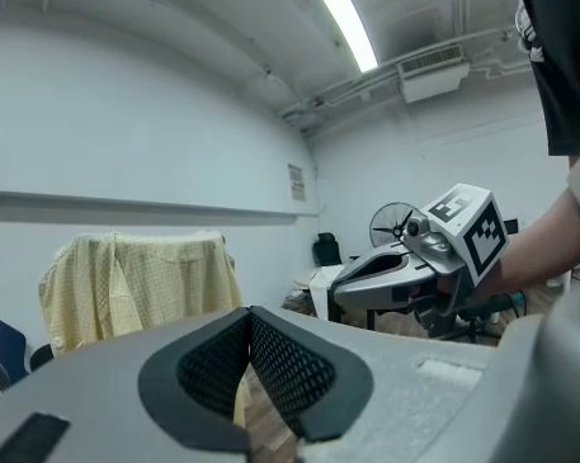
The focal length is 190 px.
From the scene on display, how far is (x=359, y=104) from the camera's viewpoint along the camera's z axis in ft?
9.07

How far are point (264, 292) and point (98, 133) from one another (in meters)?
2.13

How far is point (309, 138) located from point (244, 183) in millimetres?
2038

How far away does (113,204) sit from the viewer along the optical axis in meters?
0.93

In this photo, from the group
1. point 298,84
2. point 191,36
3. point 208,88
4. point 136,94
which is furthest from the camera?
point 298,84

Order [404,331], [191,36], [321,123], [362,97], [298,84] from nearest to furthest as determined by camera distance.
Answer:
[191,36]
[404,331]
[298,84]
[362,97]
[321,123]

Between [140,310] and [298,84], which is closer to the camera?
[140,310]

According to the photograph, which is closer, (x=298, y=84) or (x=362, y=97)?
(x=298, y=84)

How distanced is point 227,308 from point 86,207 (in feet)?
4.01

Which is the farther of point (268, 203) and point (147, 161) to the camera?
point (268, 203)

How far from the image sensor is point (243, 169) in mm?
1885

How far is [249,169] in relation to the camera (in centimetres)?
196.7

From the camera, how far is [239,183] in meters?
1.82

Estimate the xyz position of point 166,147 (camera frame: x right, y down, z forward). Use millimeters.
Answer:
(-932, -640, 1189)

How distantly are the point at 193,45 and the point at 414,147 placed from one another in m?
3.08

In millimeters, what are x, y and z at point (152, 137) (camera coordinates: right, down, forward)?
(-1003, -694, 1089)

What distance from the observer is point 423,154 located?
244.7cm

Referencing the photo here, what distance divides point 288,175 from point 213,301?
8.028 feet

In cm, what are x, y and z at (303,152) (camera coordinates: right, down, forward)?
(26.4, -131.2, 308.4)

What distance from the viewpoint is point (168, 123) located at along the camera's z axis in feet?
3.90

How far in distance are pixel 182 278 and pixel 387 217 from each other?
2.84m

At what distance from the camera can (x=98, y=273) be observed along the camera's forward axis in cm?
18.2

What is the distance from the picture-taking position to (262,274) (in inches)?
84.05
